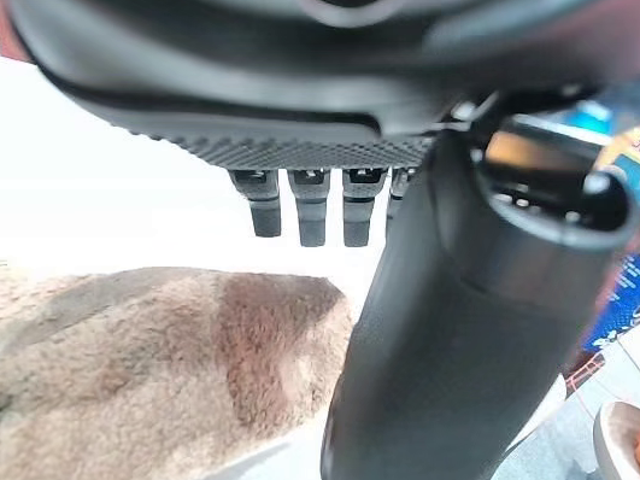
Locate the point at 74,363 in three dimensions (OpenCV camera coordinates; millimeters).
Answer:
(-71, 36, 105)

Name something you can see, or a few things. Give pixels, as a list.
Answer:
- cloth (101, 379)

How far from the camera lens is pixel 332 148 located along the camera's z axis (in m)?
0.071

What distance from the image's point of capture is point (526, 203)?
2.13 inches

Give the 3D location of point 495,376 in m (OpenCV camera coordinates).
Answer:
(0.030, 0.024, 0.062)

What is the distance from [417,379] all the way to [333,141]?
1.81 inches

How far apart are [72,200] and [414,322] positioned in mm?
242

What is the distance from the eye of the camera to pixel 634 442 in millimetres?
296

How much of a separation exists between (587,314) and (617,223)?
0.014 meters

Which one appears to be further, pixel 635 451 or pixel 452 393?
pixel 635 451

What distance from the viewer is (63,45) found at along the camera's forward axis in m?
0.048

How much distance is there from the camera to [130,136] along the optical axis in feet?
0.815

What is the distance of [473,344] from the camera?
0.194 feet

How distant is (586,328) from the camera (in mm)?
58

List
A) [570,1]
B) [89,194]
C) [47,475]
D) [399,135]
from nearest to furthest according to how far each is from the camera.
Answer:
[570,1]
[399,135]
[47,475]
[89,194]

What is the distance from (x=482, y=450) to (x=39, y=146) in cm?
26.2

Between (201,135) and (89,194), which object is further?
(89,194)

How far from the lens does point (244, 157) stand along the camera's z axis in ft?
0.262
